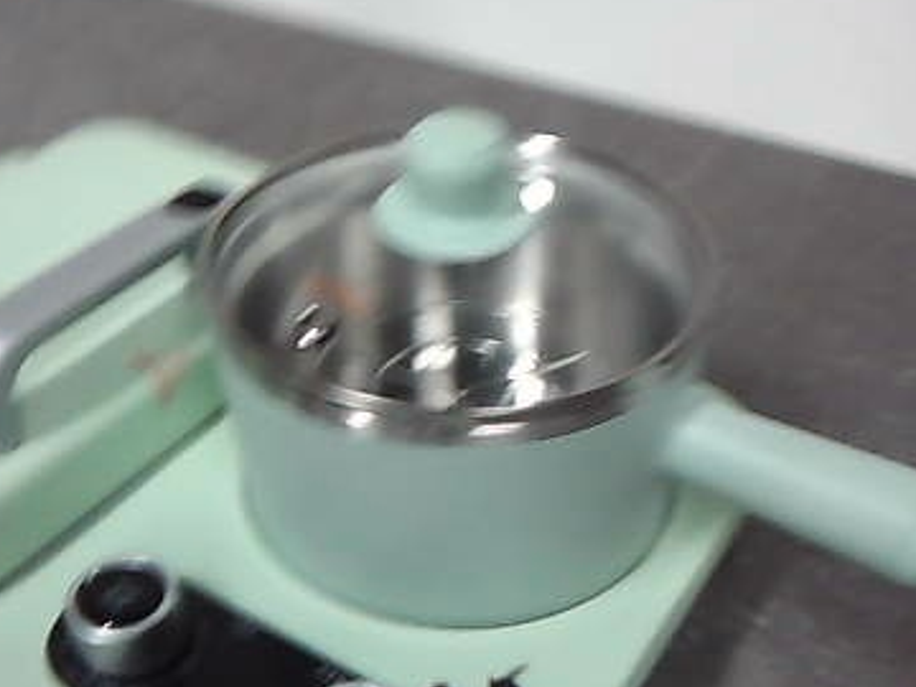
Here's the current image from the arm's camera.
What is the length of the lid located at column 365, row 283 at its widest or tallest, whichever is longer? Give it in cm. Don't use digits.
Sixteen centimetres
